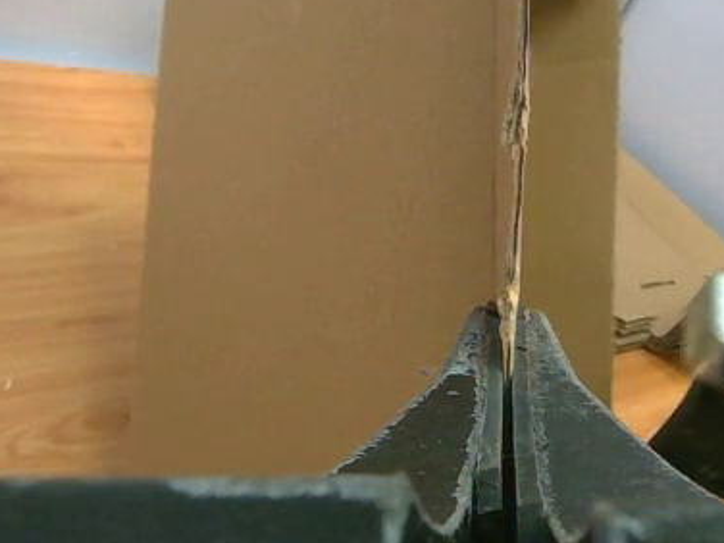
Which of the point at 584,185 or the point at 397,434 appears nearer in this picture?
the point at 397,434

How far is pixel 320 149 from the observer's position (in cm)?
22.4

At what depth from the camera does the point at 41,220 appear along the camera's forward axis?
52.5cm

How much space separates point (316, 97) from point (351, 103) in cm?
1.9

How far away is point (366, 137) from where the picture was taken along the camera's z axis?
204 millimetres

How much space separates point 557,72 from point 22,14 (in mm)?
434

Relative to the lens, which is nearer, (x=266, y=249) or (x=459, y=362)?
(x=459, y=362)

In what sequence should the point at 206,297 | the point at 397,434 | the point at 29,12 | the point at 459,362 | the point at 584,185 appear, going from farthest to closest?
1. the point at 29,12
2. the point at 584,185
3. the point at 206,297
4. the point at 459,362
5. the point at 397,434

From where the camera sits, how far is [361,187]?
0.204 metres

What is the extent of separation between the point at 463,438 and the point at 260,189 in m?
0.176

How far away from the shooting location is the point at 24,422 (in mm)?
415

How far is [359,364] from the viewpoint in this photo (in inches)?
7.75

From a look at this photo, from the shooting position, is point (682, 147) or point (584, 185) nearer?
point (584, 185)

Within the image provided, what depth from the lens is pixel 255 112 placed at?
0.263 m

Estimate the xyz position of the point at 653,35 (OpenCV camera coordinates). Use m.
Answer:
(0.344, -0.280, 0.930)

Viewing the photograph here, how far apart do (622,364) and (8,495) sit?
2.183 feet

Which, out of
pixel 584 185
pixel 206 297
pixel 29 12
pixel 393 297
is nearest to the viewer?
pixel 393 297

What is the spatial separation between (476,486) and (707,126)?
912mm

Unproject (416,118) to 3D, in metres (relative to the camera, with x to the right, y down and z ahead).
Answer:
(0.013, -0.034, 0.184)

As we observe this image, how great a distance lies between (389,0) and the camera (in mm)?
198

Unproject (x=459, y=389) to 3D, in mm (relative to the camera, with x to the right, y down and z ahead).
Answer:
(12, 15, 104)

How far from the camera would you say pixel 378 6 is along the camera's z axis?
0.667ft

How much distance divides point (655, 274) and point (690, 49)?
0.971ft
